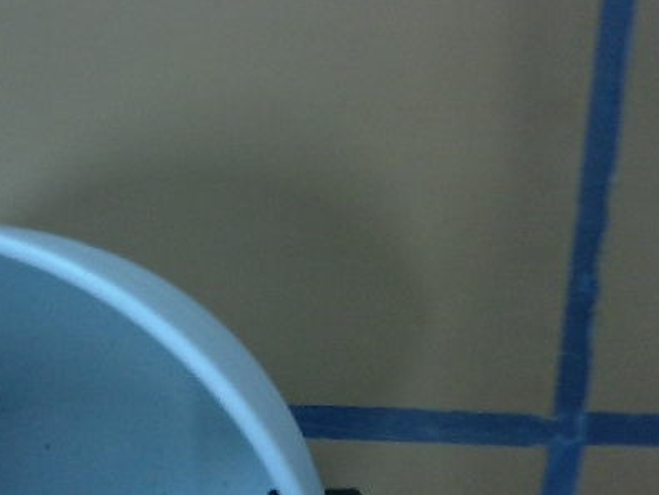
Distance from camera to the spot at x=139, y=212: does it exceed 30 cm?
no
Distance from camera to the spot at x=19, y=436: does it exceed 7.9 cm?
yes
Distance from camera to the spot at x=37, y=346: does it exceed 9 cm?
yes
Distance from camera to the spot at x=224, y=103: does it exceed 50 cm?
no
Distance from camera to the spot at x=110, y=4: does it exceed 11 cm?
yes
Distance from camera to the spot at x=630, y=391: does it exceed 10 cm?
yes
